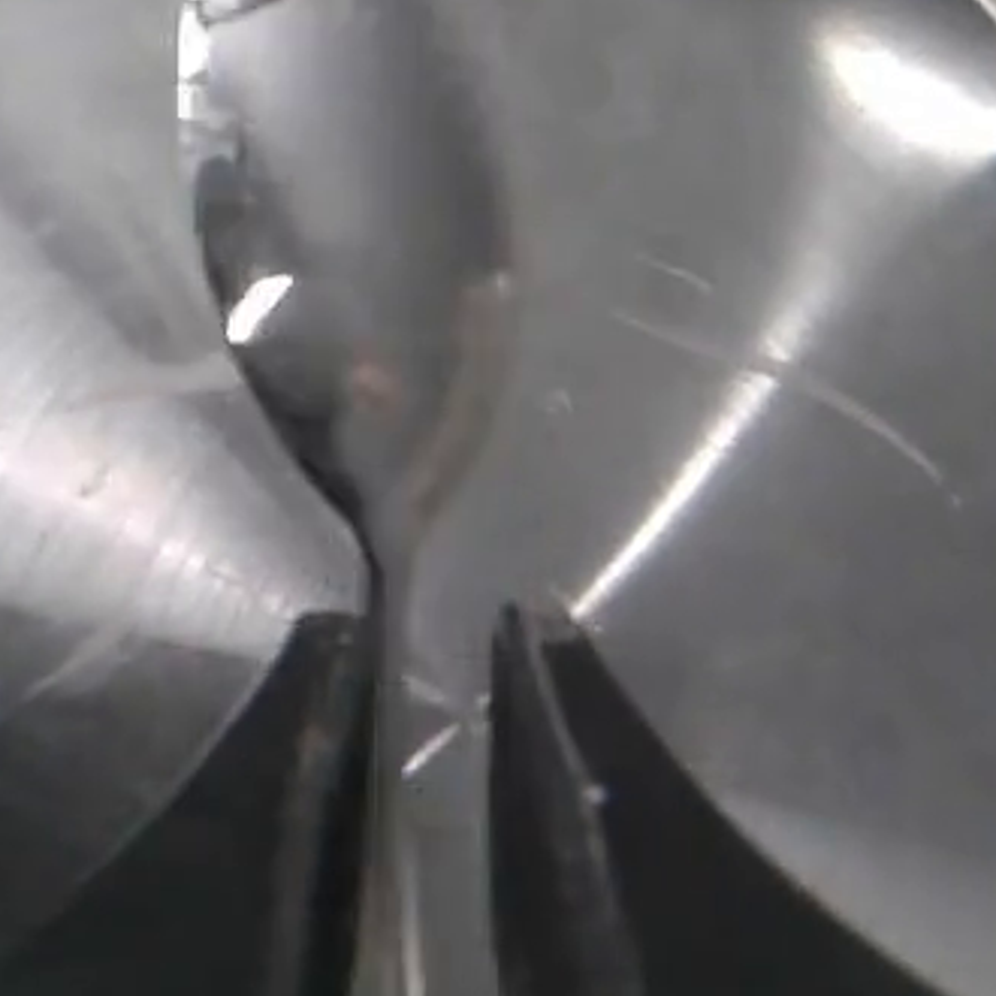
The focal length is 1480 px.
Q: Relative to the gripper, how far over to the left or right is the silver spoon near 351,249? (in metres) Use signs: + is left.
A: 0.010
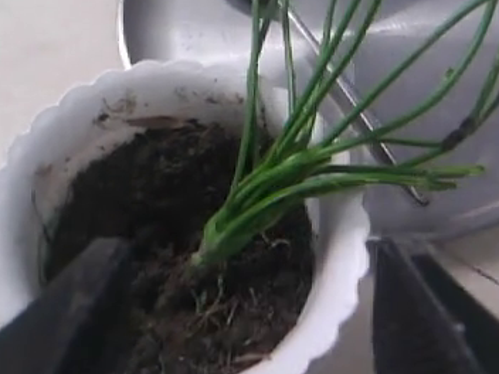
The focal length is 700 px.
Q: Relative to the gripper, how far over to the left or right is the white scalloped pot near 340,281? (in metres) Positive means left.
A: -0.027
